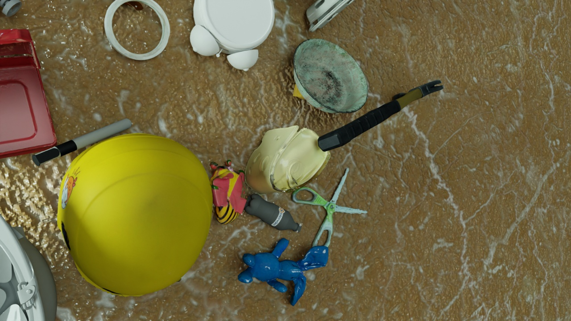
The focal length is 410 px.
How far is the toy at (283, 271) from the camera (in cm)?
68.0
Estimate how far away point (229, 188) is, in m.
0.631
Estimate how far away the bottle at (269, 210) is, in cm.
69.8
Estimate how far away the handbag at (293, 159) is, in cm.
66.6
